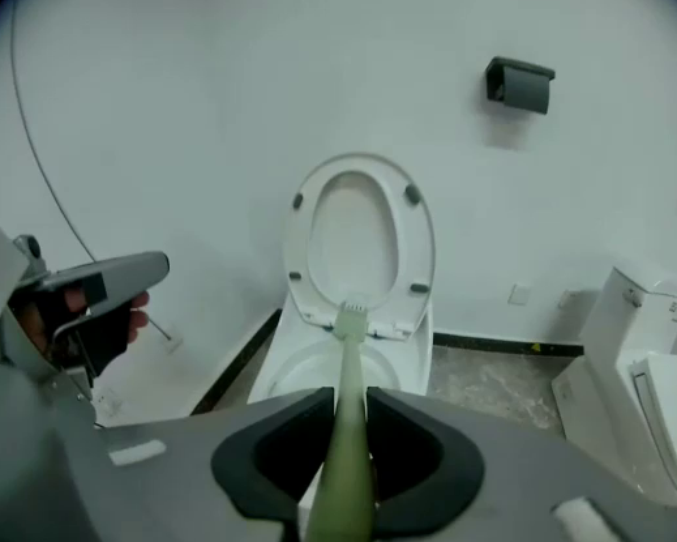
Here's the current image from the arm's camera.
| point (x=356, y=110) depth value | 57 centimetres |
| point (x=230, y=230) depth value | 88 centimetres |
| point (x=527, y=216) depth value | 49 centimetres |
| point (x=432, y=374) depth value | 73 centimetres |
| point (x=525, y=291) depth value | 59 centimetres |
| point (x=225, y=187) depth value | 82 centimetres |
| lens-to-point (x=225, y=358) distance | 85 centimetres |
